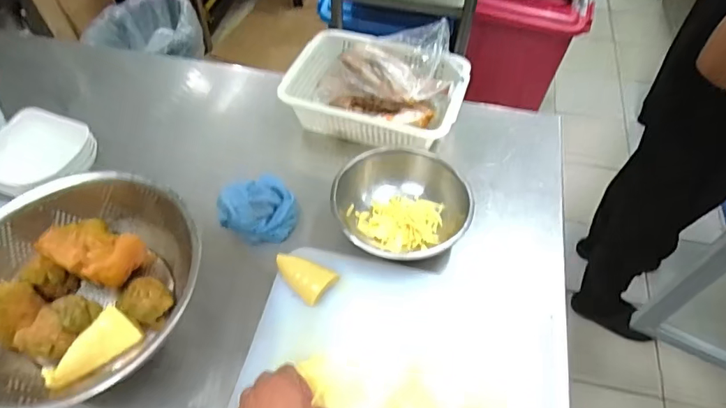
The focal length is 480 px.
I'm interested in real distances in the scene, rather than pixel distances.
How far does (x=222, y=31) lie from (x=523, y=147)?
7.197 ft

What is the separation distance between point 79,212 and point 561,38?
5.189ft

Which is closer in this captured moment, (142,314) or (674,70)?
(142,314)

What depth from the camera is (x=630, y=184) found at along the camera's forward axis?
134.3 centimetres

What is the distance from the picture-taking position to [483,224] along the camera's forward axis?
813 mm

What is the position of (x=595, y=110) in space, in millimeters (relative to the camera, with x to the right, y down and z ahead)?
(961, -387, 1974)

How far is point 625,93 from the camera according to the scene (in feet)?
6.737

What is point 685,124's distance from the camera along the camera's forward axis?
1.105 meters

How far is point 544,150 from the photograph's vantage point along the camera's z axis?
863mm

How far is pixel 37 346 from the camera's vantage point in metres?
0.540

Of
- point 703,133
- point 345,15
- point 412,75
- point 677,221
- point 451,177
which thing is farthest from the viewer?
point 345,15

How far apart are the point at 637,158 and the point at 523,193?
0.697 m

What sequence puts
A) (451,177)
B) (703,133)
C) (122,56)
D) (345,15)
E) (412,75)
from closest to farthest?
(451,177), (412,75), (703,133), (345,15), (122,56)

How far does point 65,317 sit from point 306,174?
48.4cm

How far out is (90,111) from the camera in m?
1.695

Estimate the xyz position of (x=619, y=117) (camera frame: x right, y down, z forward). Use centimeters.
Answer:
(106.2, -36.0, 198.1)

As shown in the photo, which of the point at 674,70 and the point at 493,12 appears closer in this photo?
the point at 674,70

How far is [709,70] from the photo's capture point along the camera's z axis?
79.5 cm

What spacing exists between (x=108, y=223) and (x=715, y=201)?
3.985 feet

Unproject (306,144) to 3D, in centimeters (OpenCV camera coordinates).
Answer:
(-10.9, -11.4, 92.4)

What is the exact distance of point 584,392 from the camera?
1507 mm

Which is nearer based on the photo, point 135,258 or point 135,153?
point 135,258

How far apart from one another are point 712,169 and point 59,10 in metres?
1.933
